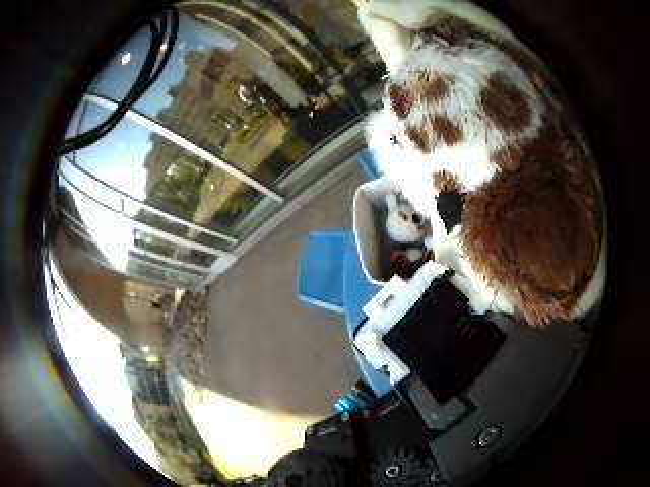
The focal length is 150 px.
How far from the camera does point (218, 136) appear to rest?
3.504 ft

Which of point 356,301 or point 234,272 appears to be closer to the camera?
point 356,301

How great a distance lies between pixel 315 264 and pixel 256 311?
1.436 metres

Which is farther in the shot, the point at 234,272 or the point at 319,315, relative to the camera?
the point at 234,272

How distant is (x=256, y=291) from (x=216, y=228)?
1.079 m

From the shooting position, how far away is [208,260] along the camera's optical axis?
257.5 cm

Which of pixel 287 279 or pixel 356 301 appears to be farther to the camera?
pixel 287 279

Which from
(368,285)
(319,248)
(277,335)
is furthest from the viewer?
(277,335)

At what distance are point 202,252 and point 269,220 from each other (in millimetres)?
1609

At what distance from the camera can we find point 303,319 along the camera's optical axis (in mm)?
1408

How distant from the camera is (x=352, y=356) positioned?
3.438ft

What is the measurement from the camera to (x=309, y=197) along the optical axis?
1789mm

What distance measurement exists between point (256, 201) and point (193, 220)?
3.125 ft

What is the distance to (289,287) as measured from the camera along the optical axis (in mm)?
1638

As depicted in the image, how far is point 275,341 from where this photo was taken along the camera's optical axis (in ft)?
4.961

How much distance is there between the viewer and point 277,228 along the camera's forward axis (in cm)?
210.7

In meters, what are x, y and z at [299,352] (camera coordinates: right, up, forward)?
(-0.232, -1.122, 1.310)

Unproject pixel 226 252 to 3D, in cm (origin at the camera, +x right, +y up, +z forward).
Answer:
(-163.5, -23.1, 235.5)

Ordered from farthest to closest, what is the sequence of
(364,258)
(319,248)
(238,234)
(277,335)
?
1. (238,234)
2. (277,335)
3. (319,248)
4. (364,258)

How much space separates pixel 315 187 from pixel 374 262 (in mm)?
1491

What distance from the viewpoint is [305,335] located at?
133.8 cm

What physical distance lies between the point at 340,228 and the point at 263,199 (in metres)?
1.053

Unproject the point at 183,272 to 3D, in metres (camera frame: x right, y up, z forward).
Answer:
(-3.088, -0.754, 2.633)
